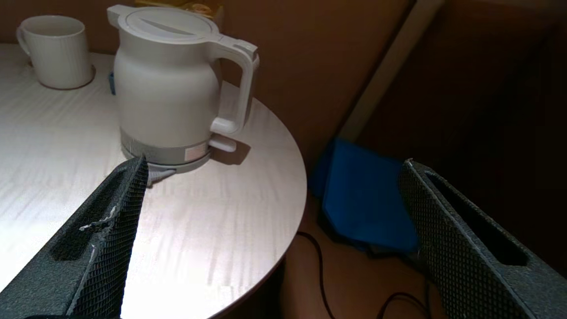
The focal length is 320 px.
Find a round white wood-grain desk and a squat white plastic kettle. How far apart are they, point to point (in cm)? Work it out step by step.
Round white wood-grain desk: at (36, 197), depth ≈ 38.9 cm
Squat white plastic kettle: at (168, 83), depth ≈ 35.8 cm
Offset across the image ≈ 21.6 cm
Depth offset = 38.9 − 35.8 = 3.1 cm
Distance = √(offset across the image² + depth offset²) = √(21.6² + 3.1²) = 21.8 cm
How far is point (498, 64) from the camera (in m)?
0.65
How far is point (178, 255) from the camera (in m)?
0.36
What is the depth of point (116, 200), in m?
0.09
